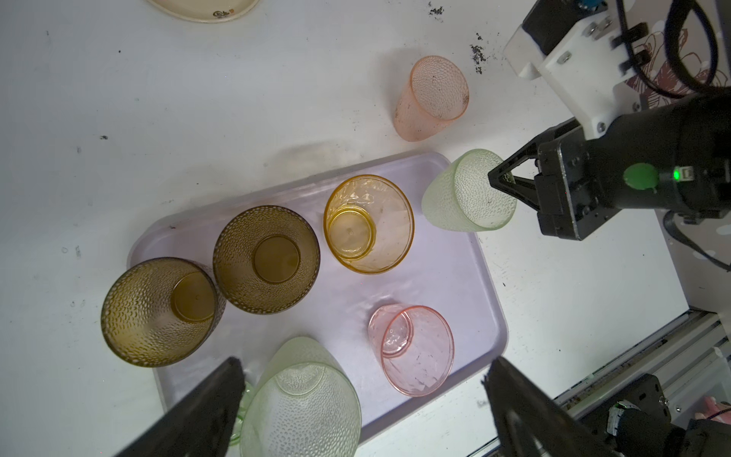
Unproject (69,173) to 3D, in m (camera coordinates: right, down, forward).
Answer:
(-0.289, -0.046, 0.251)

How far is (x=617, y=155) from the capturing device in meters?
0.154

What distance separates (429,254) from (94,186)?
0.371m

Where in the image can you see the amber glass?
[367,223]

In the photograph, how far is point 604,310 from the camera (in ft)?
1.329

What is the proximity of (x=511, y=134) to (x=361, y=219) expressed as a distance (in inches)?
11.12

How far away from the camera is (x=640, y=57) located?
6.26 inches

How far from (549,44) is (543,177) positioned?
80 millimetres

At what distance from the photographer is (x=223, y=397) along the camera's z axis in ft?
0.271

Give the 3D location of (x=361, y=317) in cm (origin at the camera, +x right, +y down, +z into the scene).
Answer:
(-0.3, 10.4, 30.5)

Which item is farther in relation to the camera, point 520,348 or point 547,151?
point 520,348

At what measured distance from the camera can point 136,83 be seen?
0.277m

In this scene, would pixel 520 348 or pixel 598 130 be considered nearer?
pixel 598 130

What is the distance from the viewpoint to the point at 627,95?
167 mm

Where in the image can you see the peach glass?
(430, 99)

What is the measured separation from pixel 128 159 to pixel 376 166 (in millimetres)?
266

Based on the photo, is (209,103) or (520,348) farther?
(520,348)

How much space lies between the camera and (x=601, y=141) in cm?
16.2

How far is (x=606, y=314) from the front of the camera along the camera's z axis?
40.5cm
